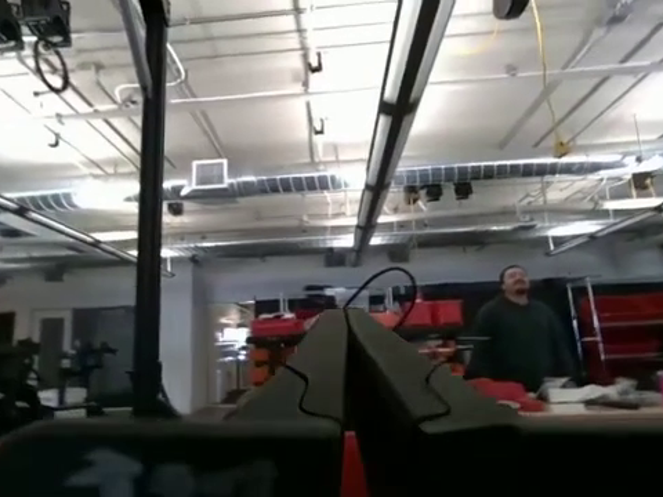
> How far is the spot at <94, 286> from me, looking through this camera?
453 cm
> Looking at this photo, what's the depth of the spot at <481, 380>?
243 cm
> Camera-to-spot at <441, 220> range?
468 cm
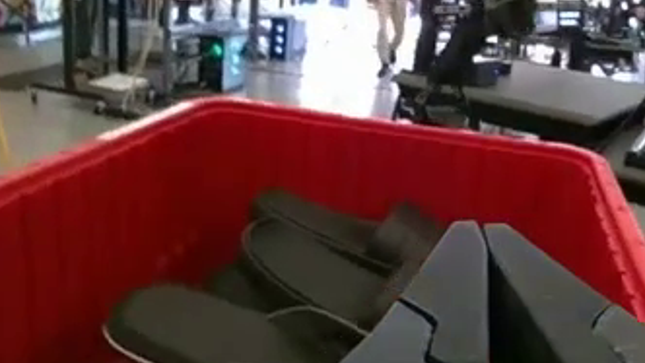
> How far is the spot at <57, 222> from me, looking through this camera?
48 cm
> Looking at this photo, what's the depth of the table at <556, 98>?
122 cm
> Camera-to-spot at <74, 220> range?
50 cm
